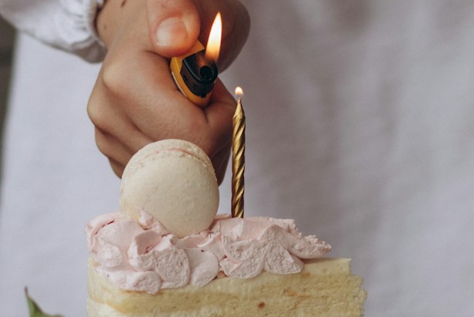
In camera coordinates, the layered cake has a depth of 77.8 cm.
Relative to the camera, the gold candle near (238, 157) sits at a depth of 80.2 cm.
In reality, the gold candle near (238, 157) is 0.4 cm wide.
